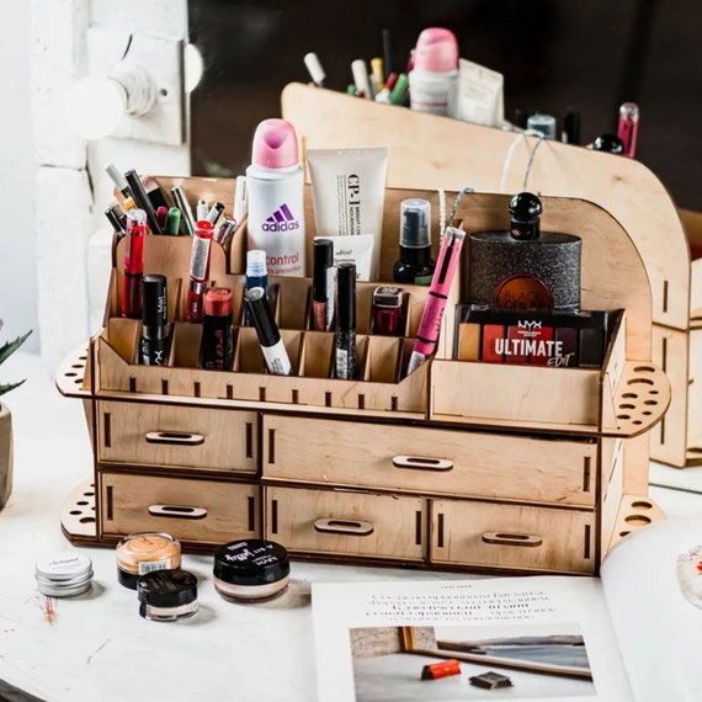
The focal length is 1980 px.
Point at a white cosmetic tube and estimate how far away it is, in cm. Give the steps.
Pixel: (350, 195)
Endpoints: (340, 149), (367, 278)
Size in the image = √((367 - 340)² + (278 - 149)²) = 132 px
Physical size ≈ 10.6 cm
Distance = focal length × physical size / size in the image = 1980 × 10.6 / 132 = 159.0 cm
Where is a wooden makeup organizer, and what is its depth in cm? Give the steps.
Pixel: (373, 425)
Endpoints: (92, 425), (659, 420)
Size in the image = √((659 - 92)² + (425 - 420)²) = 567 px
Physical size ≈ 44.0 cm
Distance = focal length × physical size / size in the image = 1980 × 44.0 / 567 = 153.7 cm
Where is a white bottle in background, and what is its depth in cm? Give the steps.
Pixel: (277, 198)
Endpoints: (271, 120), (282, 275)
Size in the image = √((282 - 271)² + (275 - 120)²) = 155 px
Physical size ≈ 12.3 cm
Distance = focal length × physical size / size in the image = 1980 × 12.3 / 155 = 157.1 cm
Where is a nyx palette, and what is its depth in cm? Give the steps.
Pixel: (531, 336)
Endpoints: (455, 334), (606, 340)
Size in the image = √((606 - 455)² + (340 - 334)²) = 151 px
Physical size ≈ 11.8 cm
Distance = focal length × physical size / size in the image = 1980 × 11.8 / 151 = 154.7 cm
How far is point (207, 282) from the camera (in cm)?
155.9
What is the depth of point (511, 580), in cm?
152.5
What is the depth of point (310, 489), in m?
1.540
